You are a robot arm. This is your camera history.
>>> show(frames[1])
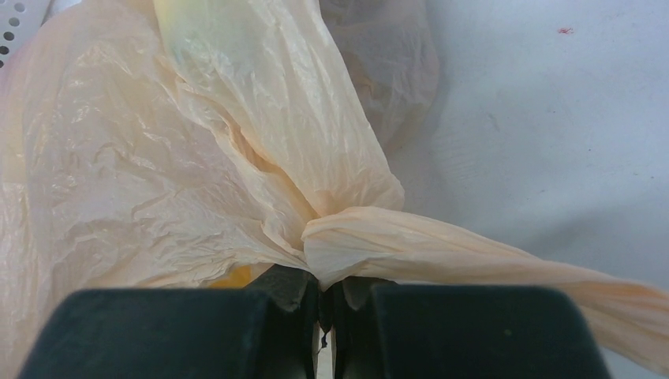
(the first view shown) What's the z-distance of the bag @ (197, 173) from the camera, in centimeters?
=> 20.3 cm
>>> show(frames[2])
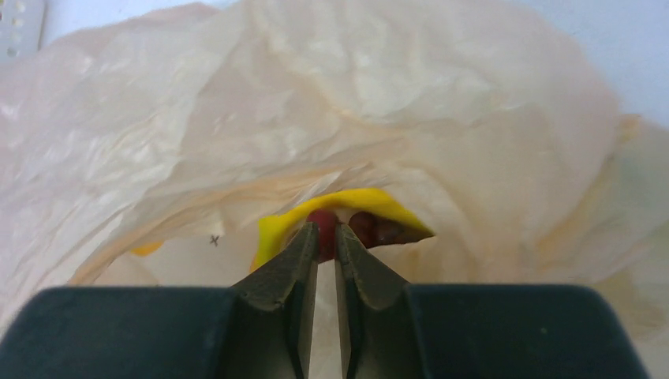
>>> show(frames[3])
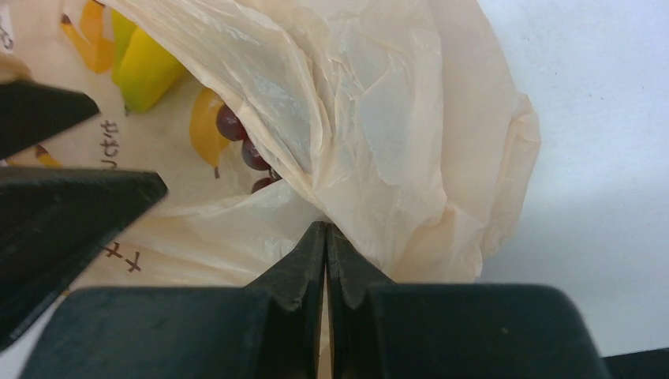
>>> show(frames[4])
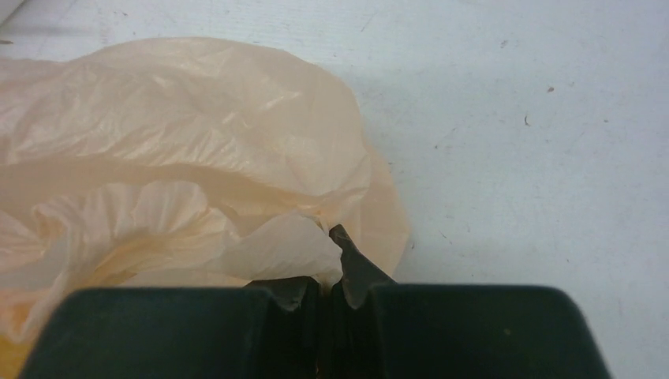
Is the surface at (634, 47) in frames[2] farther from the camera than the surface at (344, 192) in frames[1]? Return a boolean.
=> true
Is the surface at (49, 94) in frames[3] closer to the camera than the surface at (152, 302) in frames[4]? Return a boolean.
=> false
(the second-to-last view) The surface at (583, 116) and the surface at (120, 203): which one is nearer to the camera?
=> the surface at (120, 203)
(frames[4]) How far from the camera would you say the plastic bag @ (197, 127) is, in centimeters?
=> 16.8 cm
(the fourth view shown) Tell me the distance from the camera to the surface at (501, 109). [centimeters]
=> 23.6 cm
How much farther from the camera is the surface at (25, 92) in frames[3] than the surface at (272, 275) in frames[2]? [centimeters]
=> 8.0 cm
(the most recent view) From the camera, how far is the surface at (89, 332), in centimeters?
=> 3.0 cm
